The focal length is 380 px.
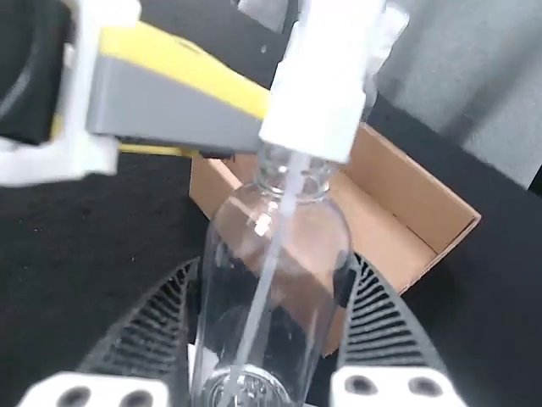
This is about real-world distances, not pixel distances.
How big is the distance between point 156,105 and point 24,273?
188 mm

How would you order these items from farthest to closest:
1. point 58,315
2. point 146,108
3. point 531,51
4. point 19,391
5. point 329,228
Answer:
point 531,51
point 58,315
point 19,391
point 329,228
point 146,108

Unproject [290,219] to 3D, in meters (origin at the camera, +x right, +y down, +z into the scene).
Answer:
(0.006, 0.005, 0.096)

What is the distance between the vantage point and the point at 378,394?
0.074 m

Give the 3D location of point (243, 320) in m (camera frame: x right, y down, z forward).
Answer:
(-0.006, 0.033, 0.104)

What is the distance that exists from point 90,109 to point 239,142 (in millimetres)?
34

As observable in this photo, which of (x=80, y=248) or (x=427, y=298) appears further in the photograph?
(x=427, y=298)

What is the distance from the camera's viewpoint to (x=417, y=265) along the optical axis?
0.964 ft

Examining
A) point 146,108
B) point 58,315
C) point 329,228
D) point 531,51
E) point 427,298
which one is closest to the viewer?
point 146,108

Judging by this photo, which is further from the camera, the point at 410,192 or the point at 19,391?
the point at 410,192

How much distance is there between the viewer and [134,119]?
7.6 cm

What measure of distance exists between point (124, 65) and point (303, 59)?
0.115ft

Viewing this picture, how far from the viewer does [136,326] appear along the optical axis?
0.091m

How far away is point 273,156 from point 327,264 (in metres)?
0.033

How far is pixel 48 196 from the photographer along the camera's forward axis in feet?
0.817

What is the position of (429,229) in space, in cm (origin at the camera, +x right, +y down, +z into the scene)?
(12.9, 2.4, 30.3)

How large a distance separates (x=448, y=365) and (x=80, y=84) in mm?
261

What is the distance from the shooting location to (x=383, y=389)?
0.247 ft

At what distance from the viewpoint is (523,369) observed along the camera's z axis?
0.836 ft

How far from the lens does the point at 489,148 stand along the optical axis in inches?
22.99

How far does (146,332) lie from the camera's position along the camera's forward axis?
0.297ft

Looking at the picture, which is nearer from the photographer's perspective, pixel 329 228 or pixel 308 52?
pixel 308 52

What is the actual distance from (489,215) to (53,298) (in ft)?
1.150
